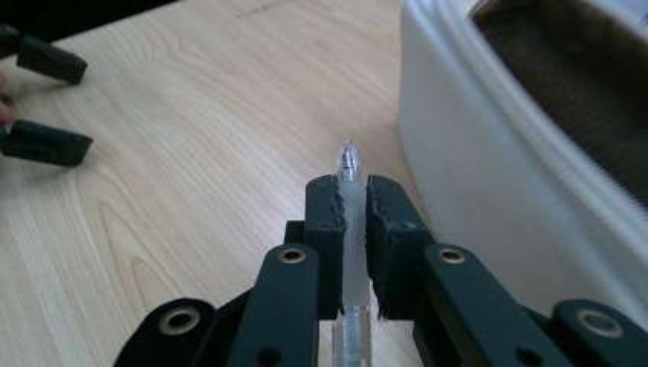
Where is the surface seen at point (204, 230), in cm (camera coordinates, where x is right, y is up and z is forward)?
(-6.9, -2.7, 19.4)

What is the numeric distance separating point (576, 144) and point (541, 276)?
7.0cm

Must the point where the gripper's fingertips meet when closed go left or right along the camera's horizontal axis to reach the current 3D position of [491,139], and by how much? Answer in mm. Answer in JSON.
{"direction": "right", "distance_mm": 50}

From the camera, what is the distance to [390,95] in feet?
0.886

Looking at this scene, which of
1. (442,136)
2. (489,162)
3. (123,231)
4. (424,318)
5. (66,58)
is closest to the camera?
(424,318)

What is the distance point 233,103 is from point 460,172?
0.185m

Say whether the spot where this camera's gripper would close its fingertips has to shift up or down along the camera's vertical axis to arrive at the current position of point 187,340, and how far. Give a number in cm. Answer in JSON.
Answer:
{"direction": "down", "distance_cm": 1.7}

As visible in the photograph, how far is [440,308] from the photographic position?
2.44 inches

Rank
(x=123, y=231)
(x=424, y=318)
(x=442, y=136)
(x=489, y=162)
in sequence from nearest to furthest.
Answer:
1. (x=424, y=318)
2. (x=489, y=162)
3. (x=442, y=136)
4. (x=123, y=231)

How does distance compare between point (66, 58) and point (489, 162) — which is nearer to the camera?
point (489, 162)

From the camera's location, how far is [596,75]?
13.7cm

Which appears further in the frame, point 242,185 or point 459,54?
point 242,185

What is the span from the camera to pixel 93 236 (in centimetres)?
19.1

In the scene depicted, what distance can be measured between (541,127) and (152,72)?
0.296 meters

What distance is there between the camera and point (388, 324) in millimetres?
163

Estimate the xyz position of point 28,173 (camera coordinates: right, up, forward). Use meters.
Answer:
(-0.196, 0.007, 0.219)

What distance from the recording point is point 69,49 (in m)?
0.307

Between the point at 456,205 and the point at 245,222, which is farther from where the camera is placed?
the point at 245,222

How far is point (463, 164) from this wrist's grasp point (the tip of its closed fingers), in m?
0.061

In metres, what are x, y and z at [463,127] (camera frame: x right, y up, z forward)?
(0.057, 0.023, 0.134)

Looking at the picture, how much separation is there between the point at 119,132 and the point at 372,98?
0.193m

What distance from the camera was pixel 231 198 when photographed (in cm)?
20.8

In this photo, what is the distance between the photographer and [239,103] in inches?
10.31

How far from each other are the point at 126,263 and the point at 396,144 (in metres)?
0.185

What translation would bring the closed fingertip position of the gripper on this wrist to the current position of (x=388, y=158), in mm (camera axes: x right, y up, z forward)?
(37, 26, 117)

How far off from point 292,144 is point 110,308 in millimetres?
143

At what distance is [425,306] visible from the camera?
72 millimetres
